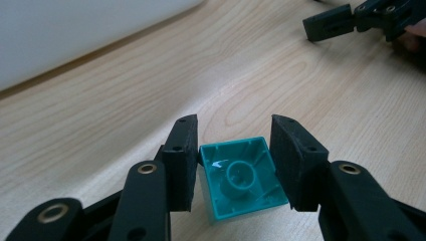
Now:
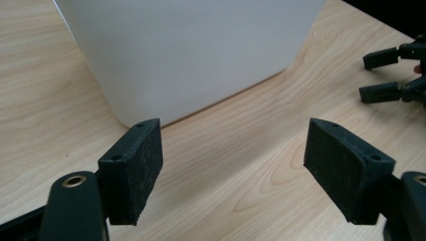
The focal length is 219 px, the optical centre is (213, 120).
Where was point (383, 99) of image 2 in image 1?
[334, 33]
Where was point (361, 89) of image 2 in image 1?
[305, 22]
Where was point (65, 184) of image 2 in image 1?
on the gripper
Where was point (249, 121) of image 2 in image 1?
[143, 79]
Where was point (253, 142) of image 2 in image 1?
[146, 110]
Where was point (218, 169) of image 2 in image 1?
[79, 162]
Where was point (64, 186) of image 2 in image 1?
on the gripper
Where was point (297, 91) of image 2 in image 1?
[221, 33]
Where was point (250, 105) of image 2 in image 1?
[147, 57]
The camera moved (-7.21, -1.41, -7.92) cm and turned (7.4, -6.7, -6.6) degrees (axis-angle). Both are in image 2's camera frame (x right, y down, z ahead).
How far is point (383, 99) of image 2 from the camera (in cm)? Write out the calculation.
Same point in image 1: (334, 33)
Lens distortion: small
Corrected for the turn = (334, 33) rotated by (-7.4, 6.7, 6.6) degrees = (372, 75)
Shift in y = 75 - 99 = -24 px
Pixels from centre = 75 - 120 = -45 px
Depth = (focal length × move down - pixels from centre × move ahead) / shift = (219 × (-1.41) - (-45) × (-7.92)) / (-24) = (-308.79 - 356.4) / (-24) = -665.19 / (-24) = 27.7 cm
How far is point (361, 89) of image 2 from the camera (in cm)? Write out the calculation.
Same point in image 1: (305, 22)
Lens distortion: small
Corrected for the turn = (305, 22) rotated by (-7.4, 6.7, 6.6) degrees = (341, 62)
Shift in y = 62 - 89 = -27 px
Pixels from centre = 62 - 120 = -58 px
Depth = (focal length × move down - pixels from centre × move ahead) / shift = (219 × (-1.41) - (-58) × (-7.92)) / (-27) = (-308.79 - 459.36) / (-27) = -768.15 / (-27) = 28.4 cm
